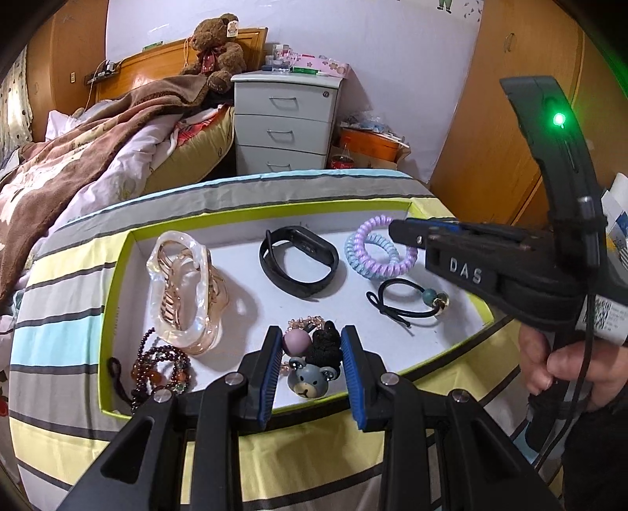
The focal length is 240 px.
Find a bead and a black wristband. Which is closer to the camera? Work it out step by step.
Bead: at (297, 341), depth ~ 10.7 cm
Black wristband: at (319, 249), depth ~ 19.5 cm
Depths: 10.7 < 19.5
Closer to the camera: bead
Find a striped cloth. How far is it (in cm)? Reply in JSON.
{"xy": [319, 464], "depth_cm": 10.9}
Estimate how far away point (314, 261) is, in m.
0.203
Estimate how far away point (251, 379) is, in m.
0.078
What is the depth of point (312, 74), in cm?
78.1
